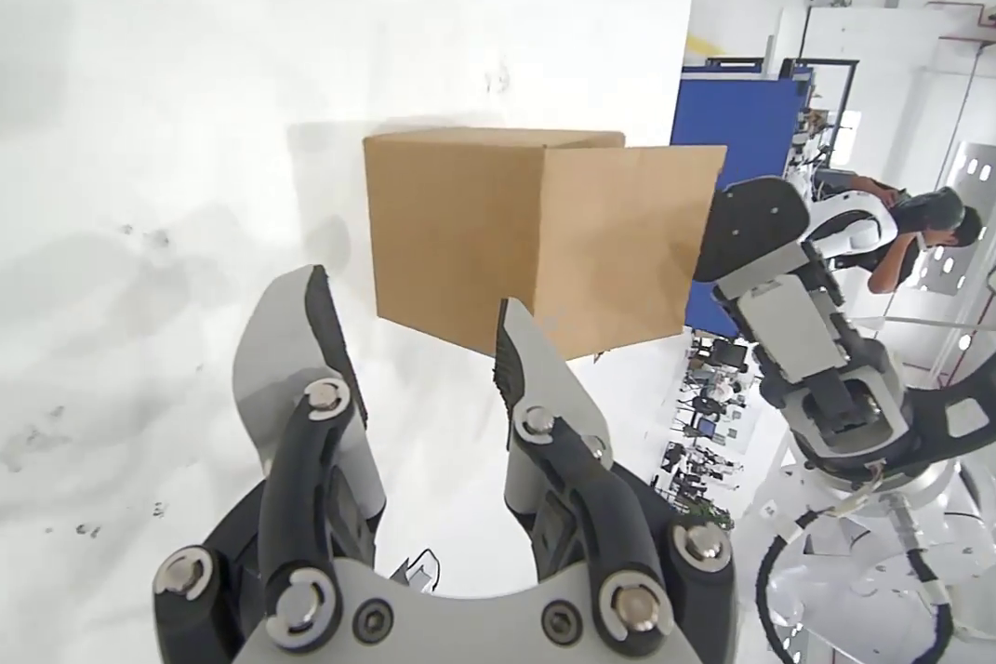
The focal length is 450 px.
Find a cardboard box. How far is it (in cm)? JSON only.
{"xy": [577, 224], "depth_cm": 14.9}
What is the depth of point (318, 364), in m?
0.089
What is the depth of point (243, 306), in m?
0.151
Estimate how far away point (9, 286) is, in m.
0.097
